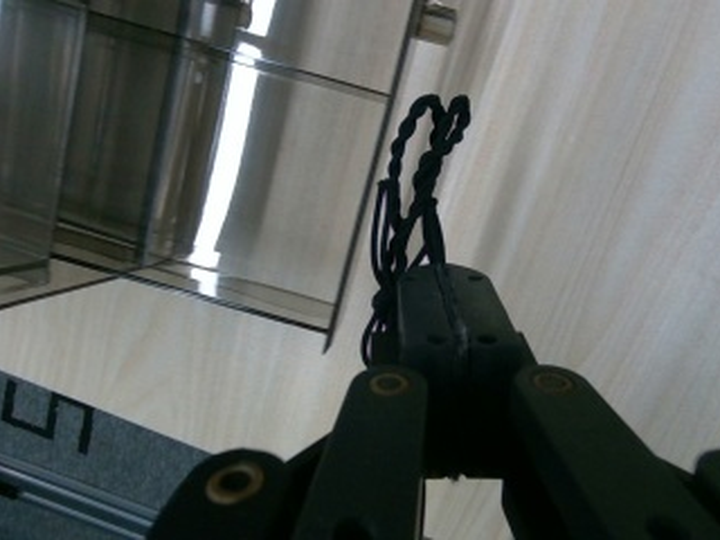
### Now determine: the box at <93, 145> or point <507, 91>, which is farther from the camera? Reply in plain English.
That's the box at <93, 145>.

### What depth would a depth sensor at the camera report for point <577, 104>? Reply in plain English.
The depth is 17.5 cm.

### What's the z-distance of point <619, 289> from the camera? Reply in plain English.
Looks like 18.4 cm.

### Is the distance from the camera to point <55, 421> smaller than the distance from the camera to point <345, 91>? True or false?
False.

